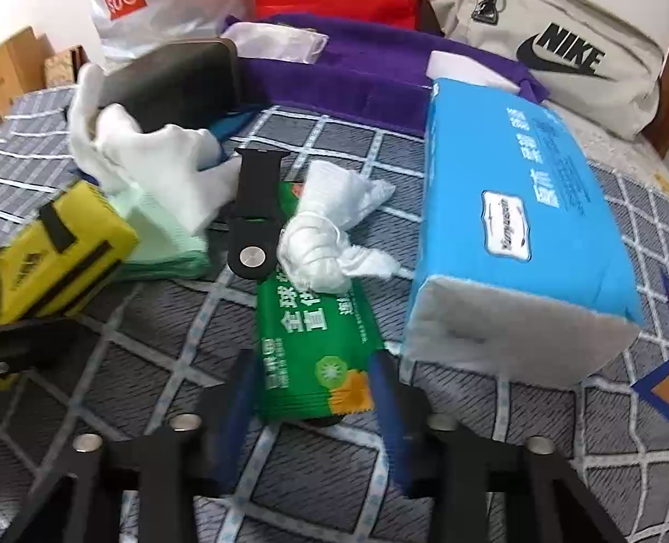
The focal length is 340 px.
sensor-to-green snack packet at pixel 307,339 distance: 123 millimeters
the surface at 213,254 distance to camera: 154 millimeters
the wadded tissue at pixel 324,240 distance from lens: 133 millimeters
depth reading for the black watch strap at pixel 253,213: 151 millimeters
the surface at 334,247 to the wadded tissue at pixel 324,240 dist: 5 millimeters
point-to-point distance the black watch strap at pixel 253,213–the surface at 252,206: 5 millimeters
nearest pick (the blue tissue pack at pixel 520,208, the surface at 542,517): The surface at 542,517
